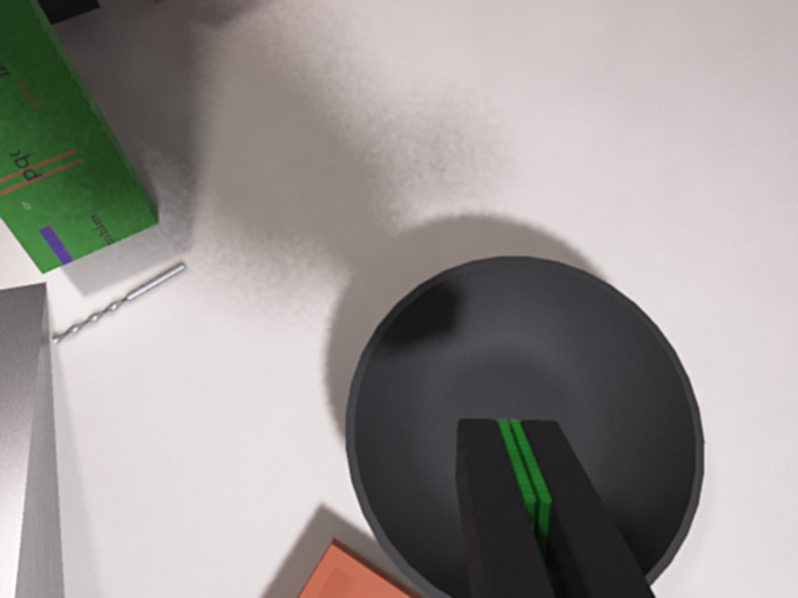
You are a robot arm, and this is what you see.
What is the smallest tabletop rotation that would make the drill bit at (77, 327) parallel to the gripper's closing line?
36 degrees
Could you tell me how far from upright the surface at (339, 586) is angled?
90 degrees
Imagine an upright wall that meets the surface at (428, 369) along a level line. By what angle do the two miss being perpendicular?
34 degrees
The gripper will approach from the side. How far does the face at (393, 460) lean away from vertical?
45 degrees
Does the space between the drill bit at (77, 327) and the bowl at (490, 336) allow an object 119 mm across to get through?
No
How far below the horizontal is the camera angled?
74 degrees
